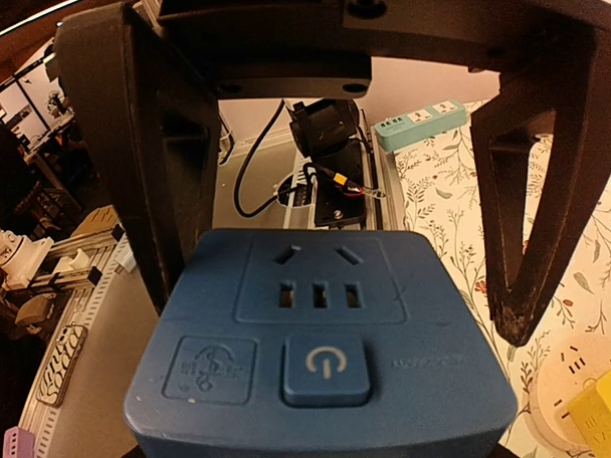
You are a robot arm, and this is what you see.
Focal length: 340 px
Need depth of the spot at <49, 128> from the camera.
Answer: 114 inches
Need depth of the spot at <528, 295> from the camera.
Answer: 3 inches
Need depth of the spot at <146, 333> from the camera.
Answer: 17 inches
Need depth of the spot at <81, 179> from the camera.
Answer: 124 inches
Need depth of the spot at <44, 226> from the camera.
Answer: 89 inches
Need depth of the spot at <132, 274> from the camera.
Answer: 21 inches
